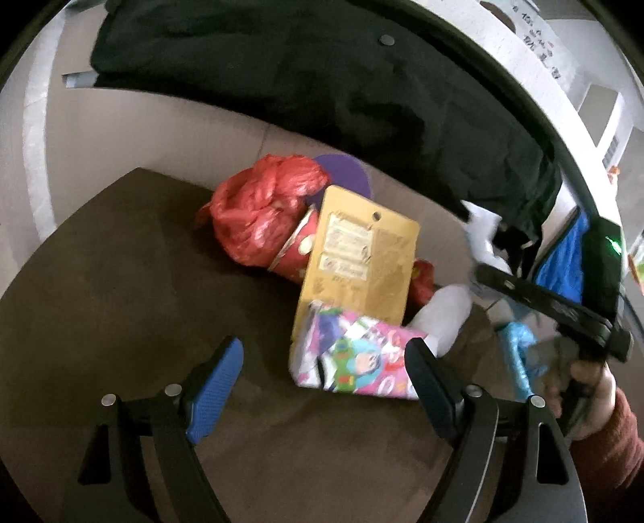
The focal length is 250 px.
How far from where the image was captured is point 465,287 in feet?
0.678

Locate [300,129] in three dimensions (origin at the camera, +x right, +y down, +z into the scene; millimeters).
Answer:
(-23, -143, 219)

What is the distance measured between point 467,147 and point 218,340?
0.291 meters

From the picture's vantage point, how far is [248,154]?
9.68 inches

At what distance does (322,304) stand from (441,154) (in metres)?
0.197

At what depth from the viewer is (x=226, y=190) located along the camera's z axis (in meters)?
0.182

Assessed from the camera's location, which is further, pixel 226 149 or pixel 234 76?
pixel 226 149

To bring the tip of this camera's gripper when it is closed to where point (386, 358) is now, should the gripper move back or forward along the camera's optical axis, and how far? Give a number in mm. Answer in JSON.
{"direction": "forward", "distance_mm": 29}

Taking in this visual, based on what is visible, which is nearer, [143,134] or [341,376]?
[341,376]

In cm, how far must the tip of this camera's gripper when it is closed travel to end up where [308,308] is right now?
4.4

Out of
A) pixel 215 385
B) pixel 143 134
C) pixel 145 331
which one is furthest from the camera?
pixel 143 134

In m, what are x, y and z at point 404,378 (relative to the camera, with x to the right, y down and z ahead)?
(0.060, 0.079, 0.164)

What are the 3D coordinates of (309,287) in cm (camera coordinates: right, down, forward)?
(-1.0, 1.1, 17.4)

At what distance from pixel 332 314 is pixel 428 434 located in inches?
5.41

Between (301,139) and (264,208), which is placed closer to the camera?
(264,208)

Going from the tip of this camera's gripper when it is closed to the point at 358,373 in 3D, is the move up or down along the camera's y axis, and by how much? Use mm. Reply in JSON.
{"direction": "down", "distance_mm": 32}

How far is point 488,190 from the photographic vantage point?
0.783ft

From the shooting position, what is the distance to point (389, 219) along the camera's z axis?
0.206 metres

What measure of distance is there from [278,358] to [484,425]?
139 mm

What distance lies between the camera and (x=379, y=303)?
198 mm

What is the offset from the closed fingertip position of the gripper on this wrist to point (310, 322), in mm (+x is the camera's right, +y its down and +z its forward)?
(-7, -3, 19)

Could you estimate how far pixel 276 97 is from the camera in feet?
0.619

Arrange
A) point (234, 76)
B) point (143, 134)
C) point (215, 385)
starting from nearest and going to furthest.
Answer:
point (215, 385)
point (234, 76)
point (143, 134)

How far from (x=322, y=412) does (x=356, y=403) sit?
0.029m

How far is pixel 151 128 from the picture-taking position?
8.50 inches

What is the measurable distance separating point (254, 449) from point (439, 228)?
0.304 meters

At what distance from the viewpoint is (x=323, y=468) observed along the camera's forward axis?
118mm
